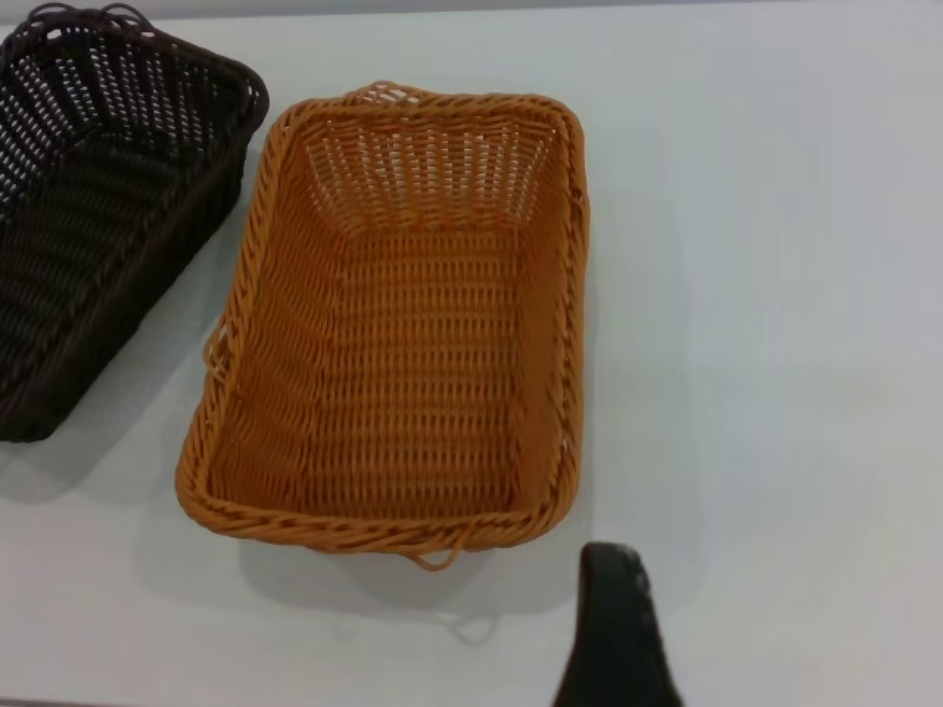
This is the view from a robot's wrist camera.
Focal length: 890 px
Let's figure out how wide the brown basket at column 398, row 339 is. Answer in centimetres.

19.2 cm

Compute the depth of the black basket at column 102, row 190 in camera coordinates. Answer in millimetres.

629 mm

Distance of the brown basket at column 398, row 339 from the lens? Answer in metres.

0.547 m

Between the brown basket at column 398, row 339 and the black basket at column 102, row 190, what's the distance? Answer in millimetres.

250 mm

